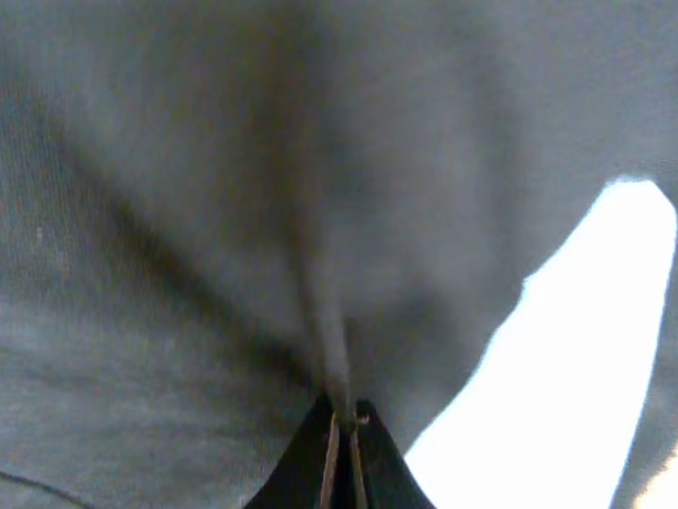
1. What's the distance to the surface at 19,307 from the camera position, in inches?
4.2 inches
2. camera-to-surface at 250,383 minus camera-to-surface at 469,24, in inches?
0.8 inches
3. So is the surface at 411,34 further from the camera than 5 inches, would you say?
no
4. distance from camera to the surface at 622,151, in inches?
4.3 inches
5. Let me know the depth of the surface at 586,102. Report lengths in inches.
4.1 inches
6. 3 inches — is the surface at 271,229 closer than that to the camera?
no
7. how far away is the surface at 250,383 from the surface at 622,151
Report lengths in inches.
4.2 inches
